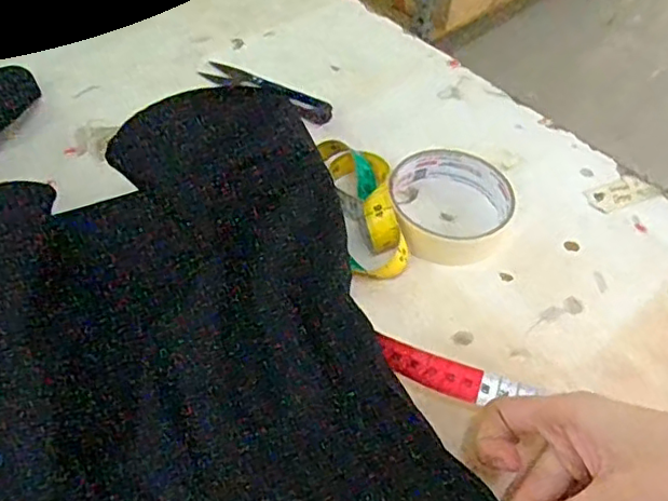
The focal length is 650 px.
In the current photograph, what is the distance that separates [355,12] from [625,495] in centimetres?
46.8

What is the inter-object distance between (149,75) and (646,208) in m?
0.39

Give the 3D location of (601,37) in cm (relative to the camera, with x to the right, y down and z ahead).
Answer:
(85.2, -67.8, 207.2)

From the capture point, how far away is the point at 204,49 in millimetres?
547

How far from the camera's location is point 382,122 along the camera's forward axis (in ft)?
1.64

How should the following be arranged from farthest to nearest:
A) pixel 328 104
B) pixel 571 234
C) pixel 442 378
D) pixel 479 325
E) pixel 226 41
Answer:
pixel 226 41
pixel 328 104
pixel 571 234
pixel 479 325
pixel 442 378

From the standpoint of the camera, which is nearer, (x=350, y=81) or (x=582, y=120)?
(x=350, y=81)

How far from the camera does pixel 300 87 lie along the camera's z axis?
1.713 feet

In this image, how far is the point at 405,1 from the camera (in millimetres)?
1623

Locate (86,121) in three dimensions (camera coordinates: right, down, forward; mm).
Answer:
(-182, -95, 479)

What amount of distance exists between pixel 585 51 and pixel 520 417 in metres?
2.06

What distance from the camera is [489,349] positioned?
1.230 feet

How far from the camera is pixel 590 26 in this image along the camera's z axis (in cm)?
208.1

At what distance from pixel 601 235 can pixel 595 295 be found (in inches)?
2.01

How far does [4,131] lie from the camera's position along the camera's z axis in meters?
0.47

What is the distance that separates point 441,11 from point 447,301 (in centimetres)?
132.7

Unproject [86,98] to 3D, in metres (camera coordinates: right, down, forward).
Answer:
(-0.190, -0.117, 0.501)

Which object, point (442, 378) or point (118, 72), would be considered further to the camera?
point (118, 72)

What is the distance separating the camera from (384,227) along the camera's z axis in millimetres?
395

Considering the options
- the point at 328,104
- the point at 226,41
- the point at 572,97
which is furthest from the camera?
the point at 572,97

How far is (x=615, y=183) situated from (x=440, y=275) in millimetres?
160

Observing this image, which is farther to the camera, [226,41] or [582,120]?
[582,120]

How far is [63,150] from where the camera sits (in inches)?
18.05
